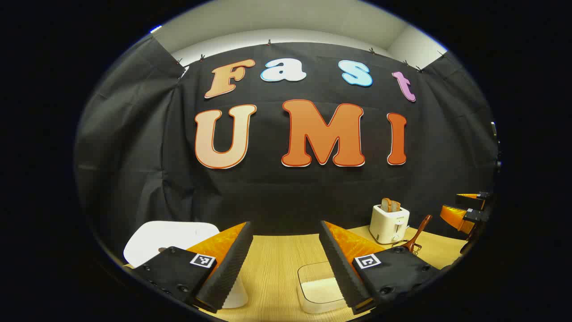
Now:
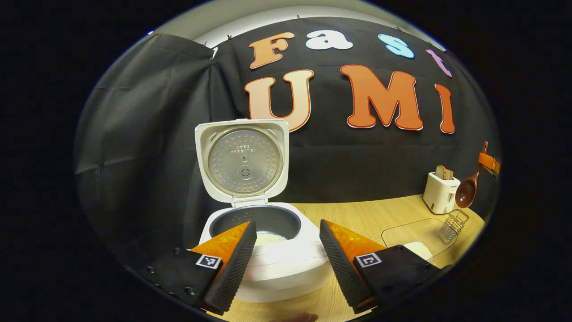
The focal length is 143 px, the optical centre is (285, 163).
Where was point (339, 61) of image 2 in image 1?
[286, 95]
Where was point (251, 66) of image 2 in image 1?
[205, 95]
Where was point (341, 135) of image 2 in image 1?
[276, 173]
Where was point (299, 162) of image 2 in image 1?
[234, 197]
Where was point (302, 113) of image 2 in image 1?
[239, 150]
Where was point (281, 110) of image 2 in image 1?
[221, 145]
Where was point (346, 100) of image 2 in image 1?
[284, 138]
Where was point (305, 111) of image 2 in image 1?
[242, 149]
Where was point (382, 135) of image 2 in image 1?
[319, 173]
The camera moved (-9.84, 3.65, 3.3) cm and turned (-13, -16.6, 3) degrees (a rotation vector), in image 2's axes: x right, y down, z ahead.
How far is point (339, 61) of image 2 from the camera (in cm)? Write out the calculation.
In image 1: (286, 95)
Lens distortion: too large to triangulate
Depth ~ 42.1 cm
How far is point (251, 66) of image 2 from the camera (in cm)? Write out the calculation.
In image 1: (205, 95)
Lens distortion: too large to triangulate
Depth ~ 56.3 cm
